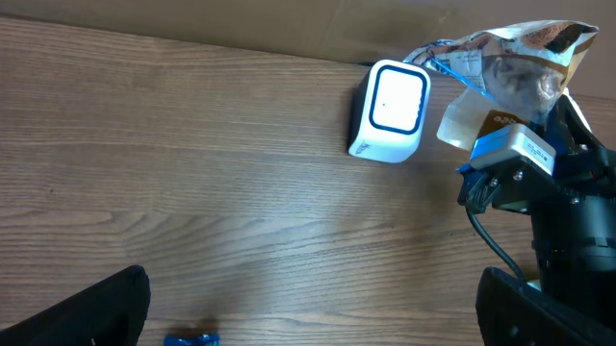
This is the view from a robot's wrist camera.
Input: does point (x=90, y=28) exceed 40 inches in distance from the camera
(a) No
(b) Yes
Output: a
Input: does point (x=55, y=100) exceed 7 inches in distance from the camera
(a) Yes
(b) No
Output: a
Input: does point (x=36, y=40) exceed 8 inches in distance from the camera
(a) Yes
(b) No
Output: a
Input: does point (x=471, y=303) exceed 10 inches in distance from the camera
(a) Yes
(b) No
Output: a
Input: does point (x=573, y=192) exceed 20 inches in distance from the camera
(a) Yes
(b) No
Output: b
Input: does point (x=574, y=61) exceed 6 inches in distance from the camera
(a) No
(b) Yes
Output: b
